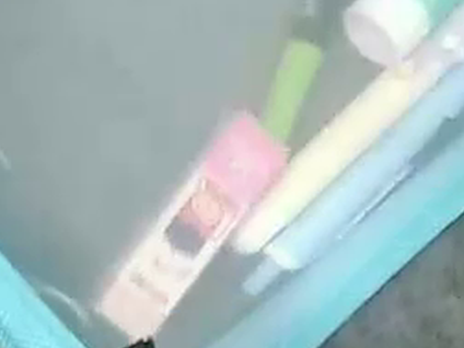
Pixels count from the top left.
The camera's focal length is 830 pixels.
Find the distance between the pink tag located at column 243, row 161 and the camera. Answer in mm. Its depth is about 214 mm.
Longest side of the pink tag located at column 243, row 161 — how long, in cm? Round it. 6 cm or so.
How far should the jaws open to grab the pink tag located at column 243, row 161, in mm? Close to 17 mm.
